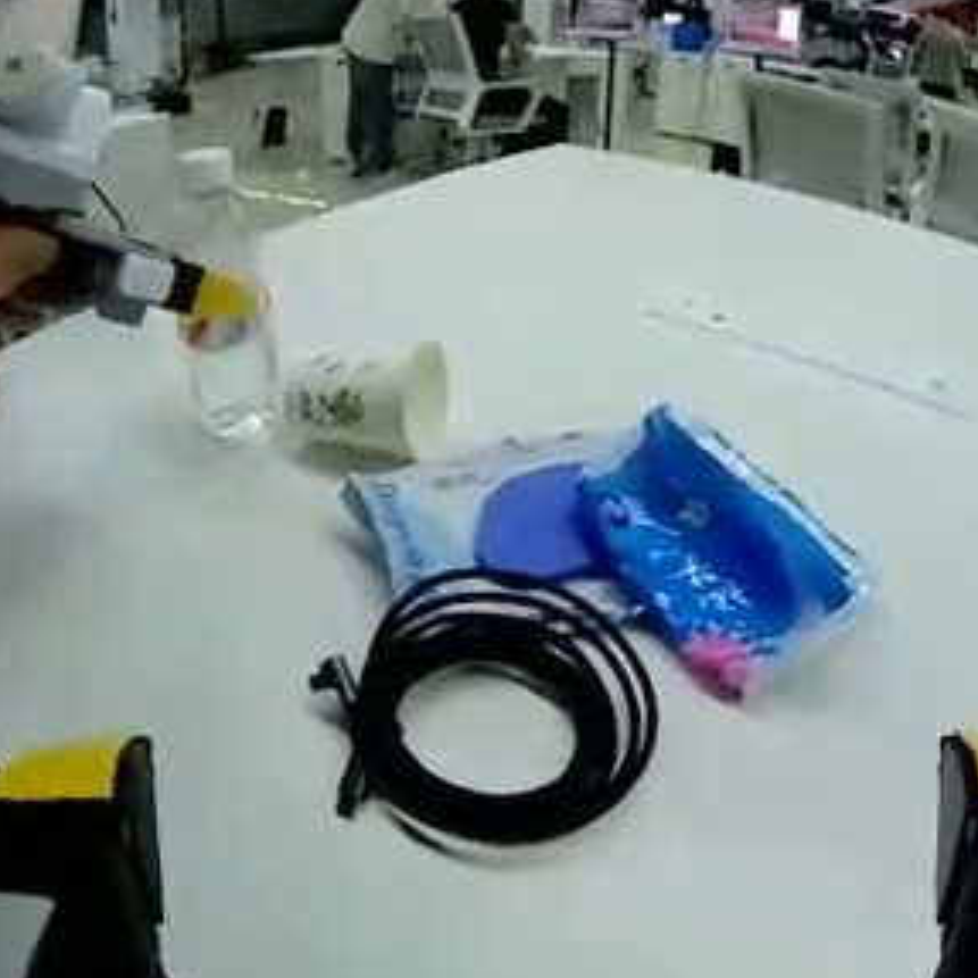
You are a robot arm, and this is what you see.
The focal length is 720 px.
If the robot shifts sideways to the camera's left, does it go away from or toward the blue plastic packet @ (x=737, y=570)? Away from.
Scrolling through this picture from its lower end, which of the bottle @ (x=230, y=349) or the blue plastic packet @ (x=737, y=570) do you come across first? The blue plastic packet.
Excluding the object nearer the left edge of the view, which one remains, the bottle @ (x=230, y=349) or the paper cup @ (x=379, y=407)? The paper cup.
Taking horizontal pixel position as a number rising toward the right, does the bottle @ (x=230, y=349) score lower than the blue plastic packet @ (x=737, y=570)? Yes.
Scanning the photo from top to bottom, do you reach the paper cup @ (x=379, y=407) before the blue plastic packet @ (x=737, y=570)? Yes.
